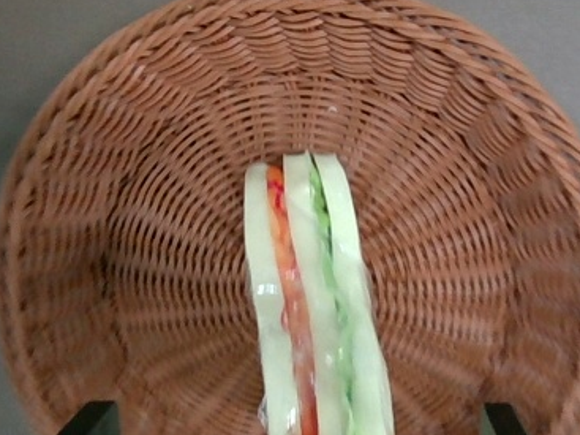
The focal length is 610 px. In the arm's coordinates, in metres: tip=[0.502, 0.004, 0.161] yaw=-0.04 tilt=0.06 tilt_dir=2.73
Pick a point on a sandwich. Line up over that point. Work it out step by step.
Sandwich: at (316, 331)
Where the gripper would land: (330, 316)
Error right in the image ≈ -0.006 m
Error up in the image ≈ -0.005 m
Image right, in the arm's axes = (cos(yaw), sin(yaw)) = (cos(-0.04), sin(-0.04)) = (0.999, -0.040)
Image up, in the arm's axes = (-sin(yaw), cos(yaw)) = (0.040, 0.999)
Move = error right × image right + error up × image up = -0.006 × (0.999, -0.040) + (-0.005) × (0.040, 0.999) = (-0.006, -0.005) m
Target = tip + move = (0.502, 0.004) + (-0.006, -0.005) = (0.496, -0.001) m
Length of the move = √((-0.006)² + (-0.005)²) = 0.008 m
Already lined up (within 0.02 m)? 0.008 < 0.02, so yes
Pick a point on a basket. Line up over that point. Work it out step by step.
Basket: at (127, 239)
Where the gripper would land: (330, 316)
Error right in the image ≈ -0.117 m
Error up in the image ≈ 0.017 m
Image right, in the arm's axes = (cos(yaw), sin(yaw)) = (cos(-0.04), sin(-0.04)) = (0.999, -0.040)
Image up, in the arm's axes = (-sin(yaw), cos(yaw)) = (0.040, 0.999)
Move = error right × image right + error up × image up = -0.117 × (0.999, -0.040) + 0.017 × (0.040, 0.999) = (-0.116, 0.022) m
Target = tip + move = (0.502, 0.004) + (-0.116, 0.022) = (0.386, 0.026) m
Length of the move = √((-0.116)² + 0.022²) = 0.118 m
Already lined up (within 0.02 m)? 0.118 ≥ 0.02, so no
